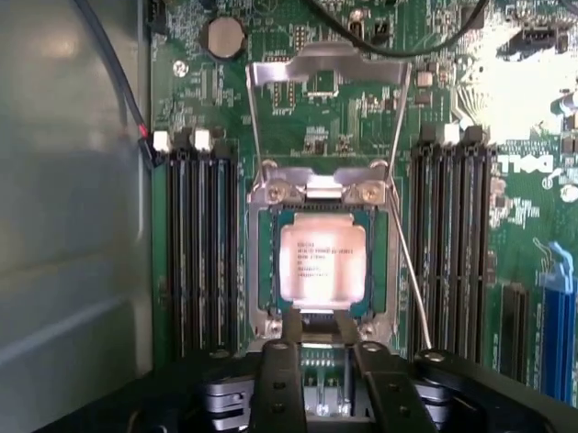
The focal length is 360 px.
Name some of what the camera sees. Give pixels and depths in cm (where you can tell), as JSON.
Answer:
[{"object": "thin lever wire", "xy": [412, 272]}, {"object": "motherboard socket", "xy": [264, 263], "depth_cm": 19.0}, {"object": "cpu", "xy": [323, 263], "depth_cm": 18.0}]

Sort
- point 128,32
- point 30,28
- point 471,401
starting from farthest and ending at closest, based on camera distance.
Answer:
1. point 128,32
2. point 30,28
3. point 471,401

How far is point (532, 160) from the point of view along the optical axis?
17.8 cm

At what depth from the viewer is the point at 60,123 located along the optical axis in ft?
0.421

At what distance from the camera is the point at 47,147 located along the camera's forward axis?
12.2cm

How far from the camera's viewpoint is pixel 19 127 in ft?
0.362

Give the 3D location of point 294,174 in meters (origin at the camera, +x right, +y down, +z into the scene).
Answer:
(0.003, -0.021, 0.179)

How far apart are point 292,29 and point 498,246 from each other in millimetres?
152

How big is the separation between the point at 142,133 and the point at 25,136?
0.229 feet

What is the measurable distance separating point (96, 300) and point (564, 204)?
0.736 ft

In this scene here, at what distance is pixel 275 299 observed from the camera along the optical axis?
0.621 ft

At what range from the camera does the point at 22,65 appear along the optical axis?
0.112 m

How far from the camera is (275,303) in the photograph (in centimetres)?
18.9

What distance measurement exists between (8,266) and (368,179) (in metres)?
0.147

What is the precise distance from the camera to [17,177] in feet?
0.360

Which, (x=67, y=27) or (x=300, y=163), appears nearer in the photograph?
(x=67, y=27)

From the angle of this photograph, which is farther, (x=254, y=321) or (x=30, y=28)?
(x=254, y=321)

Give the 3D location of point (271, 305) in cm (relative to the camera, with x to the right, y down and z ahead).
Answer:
(-0.9, 4.7, 19.0)
